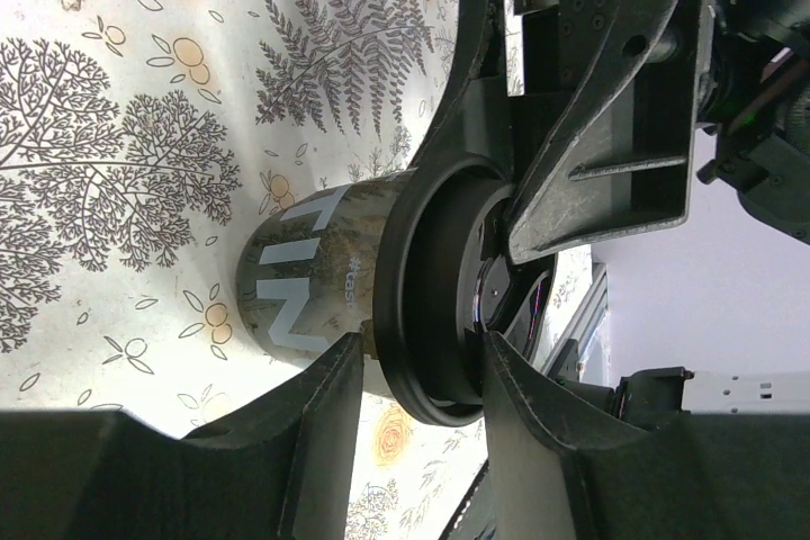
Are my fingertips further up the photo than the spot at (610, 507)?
yes
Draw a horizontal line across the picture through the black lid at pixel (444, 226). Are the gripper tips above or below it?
below
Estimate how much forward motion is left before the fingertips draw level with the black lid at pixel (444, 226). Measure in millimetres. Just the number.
16
